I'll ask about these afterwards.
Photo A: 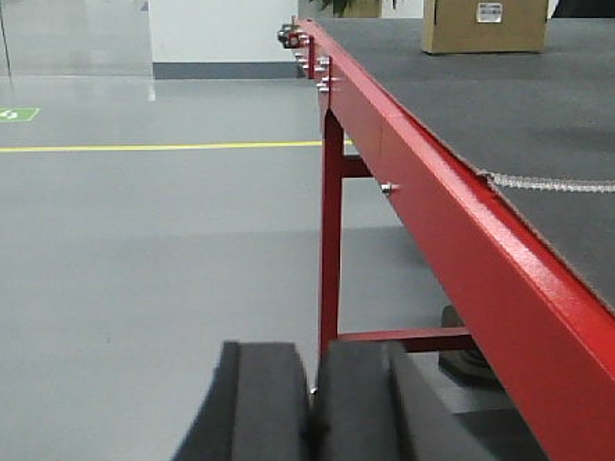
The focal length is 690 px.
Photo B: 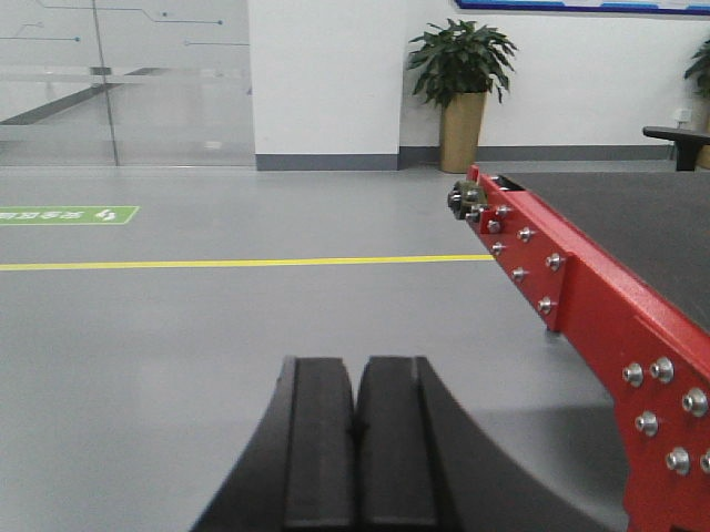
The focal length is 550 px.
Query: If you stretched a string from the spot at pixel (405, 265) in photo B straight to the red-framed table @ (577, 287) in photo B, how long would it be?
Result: 5.5 feet
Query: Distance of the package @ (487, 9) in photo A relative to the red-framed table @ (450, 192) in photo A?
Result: 2.6 feet
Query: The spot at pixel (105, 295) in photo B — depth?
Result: 6.6 feet
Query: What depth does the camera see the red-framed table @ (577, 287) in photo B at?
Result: 1.9 feet
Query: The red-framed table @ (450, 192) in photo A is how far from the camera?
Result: 2.1 feet
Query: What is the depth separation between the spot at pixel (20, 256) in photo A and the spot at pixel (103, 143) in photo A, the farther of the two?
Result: 3.2 feet
